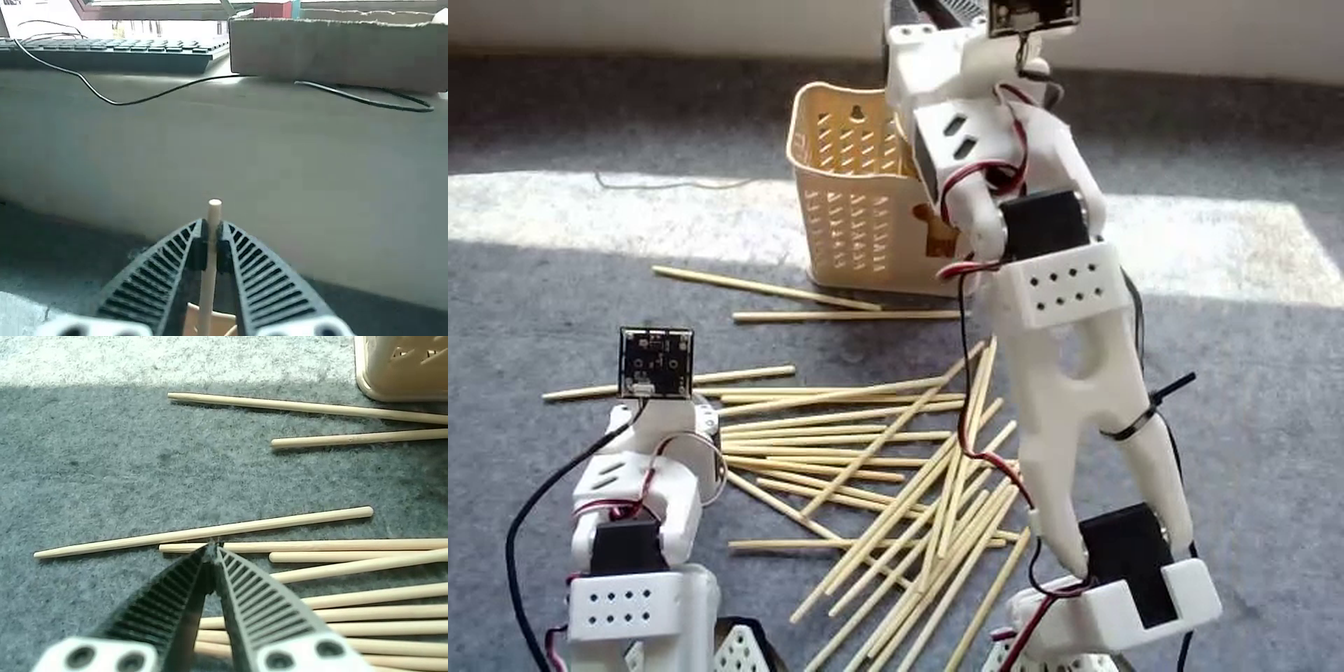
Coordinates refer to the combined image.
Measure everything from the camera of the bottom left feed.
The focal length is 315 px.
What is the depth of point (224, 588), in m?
0.106
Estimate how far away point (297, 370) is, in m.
0.218
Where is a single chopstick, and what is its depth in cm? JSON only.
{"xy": [210, 532], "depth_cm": 17.5}
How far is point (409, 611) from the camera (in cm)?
14.7
